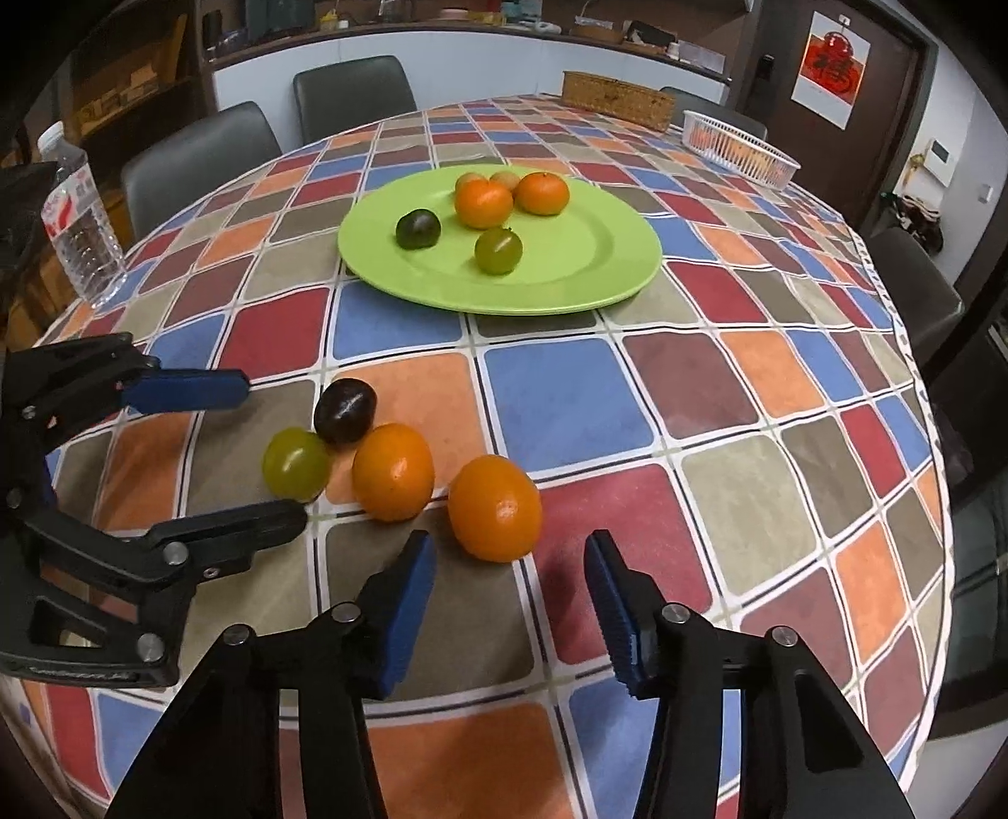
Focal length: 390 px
1.7 centimetres: is the orange at [495, 507] wider than that? yes
Looking at this photo, what's the depth of the white basket? Roughly is fine. 49 centimetres, roughly.
